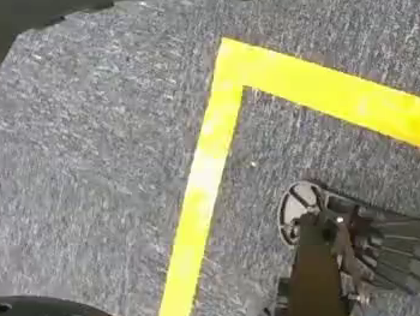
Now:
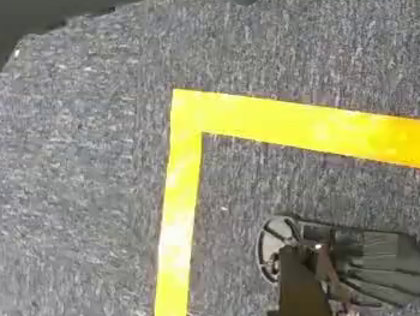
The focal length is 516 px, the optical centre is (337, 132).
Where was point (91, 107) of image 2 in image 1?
[141, 42]
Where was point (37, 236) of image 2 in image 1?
[74, 157]
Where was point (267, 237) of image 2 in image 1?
[290, 200]
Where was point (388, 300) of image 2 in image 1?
[399, 285]
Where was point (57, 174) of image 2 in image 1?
[99, 102]
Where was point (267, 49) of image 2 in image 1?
[321, 13]
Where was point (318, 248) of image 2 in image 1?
[340, 221]
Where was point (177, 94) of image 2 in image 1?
[225, 43]
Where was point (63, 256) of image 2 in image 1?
[95, 181]
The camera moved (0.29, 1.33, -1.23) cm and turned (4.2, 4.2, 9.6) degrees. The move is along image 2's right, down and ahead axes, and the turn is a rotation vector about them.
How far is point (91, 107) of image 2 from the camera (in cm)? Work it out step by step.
Same point in image 1: (141, 42)
Lens distortion: small
With the camera's turn undone = (141, 42) rotated by (-4.2, -4.2, -9.6) degrees = (89, 116)
Disparity in y = 116 - 107 = 9 px, too small to triangulate
Depth by eye ≈ 82.3 cm
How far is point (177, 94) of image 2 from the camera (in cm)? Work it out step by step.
Same point in image 1: (225, 43)
Lens distortion: small
With the camera's turn undone = (225, 43) rotated by (-4.2, -4.2, -9.6) degrees = (176, 103)
Disparity in y = 103 - 94 = 9 px, too small to triangulate
Depth by eye ≈ 75.4 cm
